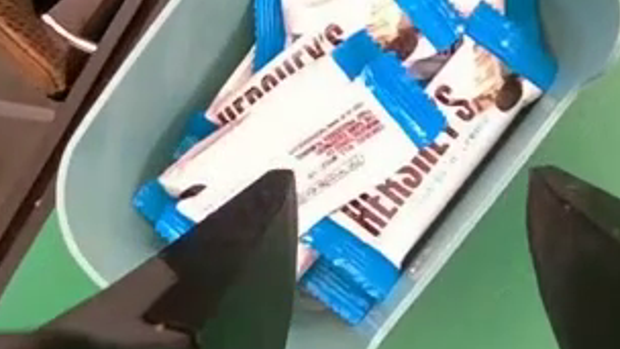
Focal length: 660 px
camera proximity pixel column 508, row 245 vs pixel column 392, row 37	pixel column 392, row 37
camera proximity pixel column 64, row 121 vs pixel column 260, row 60	pixel column 260, row 60
camera proximity pixel column 174, row 274 vs pixel column 457, row 17	pixel column 174, row 274
